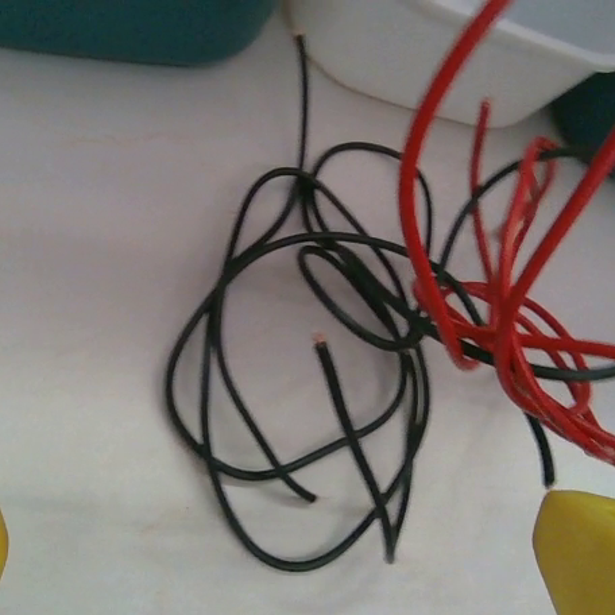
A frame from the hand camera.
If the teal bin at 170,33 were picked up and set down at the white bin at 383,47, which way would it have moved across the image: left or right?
right
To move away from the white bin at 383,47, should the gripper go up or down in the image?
down
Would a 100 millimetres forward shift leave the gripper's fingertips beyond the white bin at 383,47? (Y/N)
N
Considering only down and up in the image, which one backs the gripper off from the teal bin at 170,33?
down
